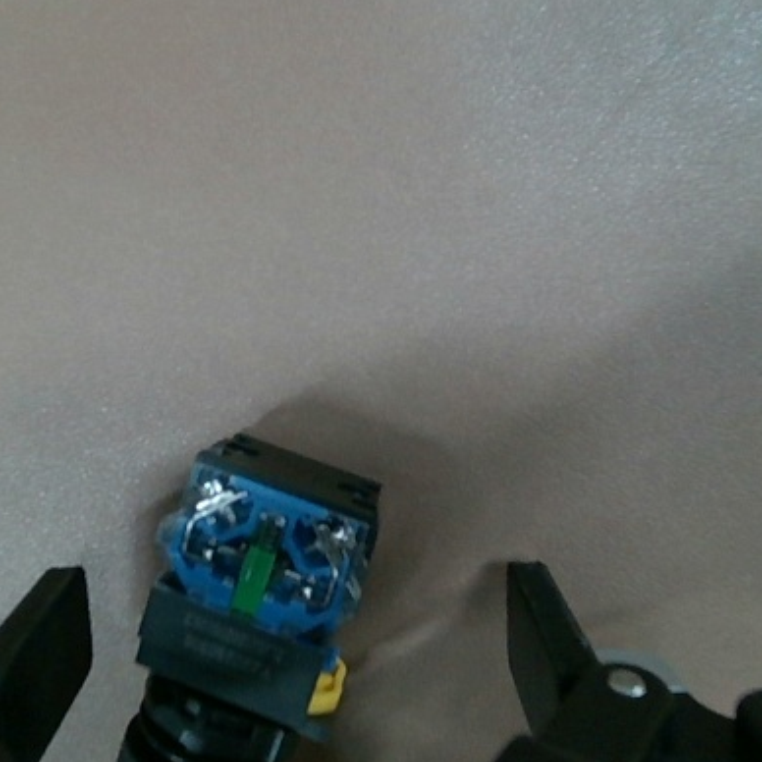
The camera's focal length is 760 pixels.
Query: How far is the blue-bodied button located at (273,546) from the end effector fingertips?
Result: roughly 0.038m
